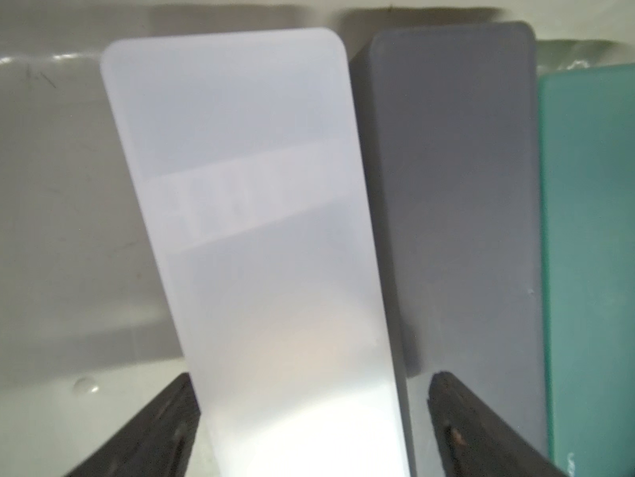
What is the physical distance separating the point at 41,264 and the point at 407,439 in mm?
148

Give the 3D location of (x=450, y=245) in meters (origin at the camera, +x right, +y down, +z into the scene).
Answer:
(0.050, 0.002, 0.101)

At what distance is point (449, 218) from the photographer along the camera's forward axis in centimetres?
10.1

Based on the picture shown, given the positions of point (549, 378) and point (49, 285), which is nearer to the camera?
point (49, 285)

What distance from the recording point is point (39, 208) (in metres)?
0.091

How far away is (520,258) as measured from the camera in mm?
110

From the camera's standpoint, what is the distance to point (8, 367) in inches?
3.73

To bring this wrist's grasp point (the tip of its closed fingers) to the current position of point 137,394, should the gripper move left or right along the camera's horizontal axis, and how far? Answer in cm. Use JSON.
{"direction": "left", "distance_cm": 7.0}

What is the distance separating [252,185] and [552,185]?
4.80 inches

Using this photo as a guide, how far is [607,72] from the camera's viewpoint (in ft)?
0.373

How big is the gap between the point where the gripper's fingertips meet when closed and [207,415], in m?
0.034

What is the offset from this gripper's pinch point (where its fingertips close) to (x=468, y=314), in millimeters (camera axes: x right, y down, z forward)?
(60, -22, 8)

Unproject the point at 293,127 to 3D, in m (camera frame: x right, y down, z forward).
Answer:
(-0.008, -0.034, 0.087)

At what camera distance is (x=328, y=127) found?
8.9 cm

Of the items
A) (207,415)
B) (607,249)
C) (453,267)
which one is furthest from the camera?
(607,249)

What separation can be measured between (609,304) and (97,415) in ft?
0.735

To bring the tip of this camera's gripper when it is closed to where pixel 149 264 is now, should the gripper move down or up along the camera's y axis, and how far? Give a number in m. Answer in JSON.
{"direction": "up", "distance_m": 0.040}

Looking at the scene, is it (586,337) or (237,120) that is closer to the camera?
(237,120)

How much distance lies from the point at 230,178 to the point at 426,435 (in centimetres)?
11.2

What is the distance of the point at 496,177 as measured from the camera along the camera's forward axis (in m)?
0.106

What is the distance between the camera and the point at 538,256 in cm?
11.3

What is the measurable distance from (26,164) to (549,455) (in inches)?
9.33

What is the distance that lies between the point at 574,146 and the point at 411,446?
0.131 meters

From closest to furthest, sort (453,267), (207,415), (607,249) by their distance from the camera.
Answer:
1. (207,415)
2. (453,267)
3. (607,249)

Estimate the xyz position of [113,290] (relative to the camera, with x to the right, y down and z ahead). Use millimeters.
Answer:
(-78, 19, 100)

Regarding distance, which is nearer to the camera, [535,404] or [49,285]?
[49,285]

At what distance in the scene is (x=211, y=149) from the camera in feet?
0.266
